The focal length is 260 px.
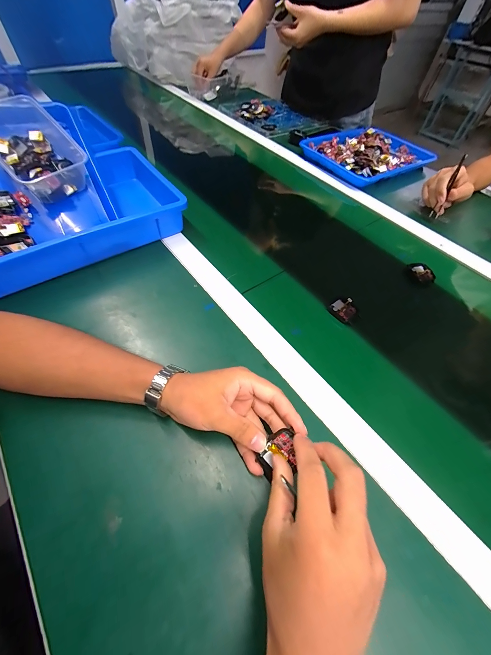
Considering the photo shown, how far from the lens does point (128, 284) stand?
409 mm

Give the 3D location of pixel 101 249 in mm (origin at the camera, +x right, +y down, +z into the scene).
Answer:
(-228, -123, 405)

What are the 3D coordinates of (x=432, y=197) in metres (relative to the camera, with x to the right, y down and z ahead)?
(0.386, -0.267, 0.527)

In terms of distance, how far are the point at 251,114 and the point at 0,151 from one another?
0.677 meters

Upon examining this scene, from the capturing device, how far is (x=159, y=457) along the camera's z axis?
0.895 feet

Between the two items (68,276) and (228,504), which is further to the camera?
(68,276)

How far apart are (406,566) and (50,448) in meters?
0.372

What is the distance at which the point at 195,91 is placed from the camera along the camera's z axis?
866 mm

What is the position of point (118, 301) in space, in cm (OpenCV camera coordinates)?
(-19.3, -4.0, 38.8)

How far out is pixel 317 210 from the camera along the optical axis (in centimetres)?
115.3

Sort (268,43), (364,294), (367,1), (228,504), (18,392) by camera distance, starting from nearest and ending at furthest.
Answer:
(228,504), (18,392), (367,1), (364,294), (268,43)

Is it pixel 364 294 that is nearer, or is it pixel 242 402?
pixel 242 402

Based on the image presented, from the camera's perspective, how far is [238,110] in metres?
0.817

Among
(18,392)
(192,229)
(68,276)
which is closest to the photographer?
(18,392)

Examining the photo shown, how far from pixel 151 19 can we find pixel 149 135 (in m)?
0.430

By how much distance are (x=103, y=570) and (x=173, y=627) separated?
0.074m

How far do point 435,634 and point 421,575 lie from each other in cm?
3.6

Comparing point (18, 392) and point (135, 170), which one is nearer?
point (18, 392)

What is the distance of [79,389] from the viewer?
0.275 m

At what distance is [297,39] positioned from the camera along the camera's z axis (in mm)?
666

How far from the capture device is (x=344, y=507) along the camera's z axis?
0.550 feet

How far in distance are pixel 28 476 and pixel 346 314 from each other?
1.422 ft

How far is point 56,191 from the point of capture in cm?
43.1
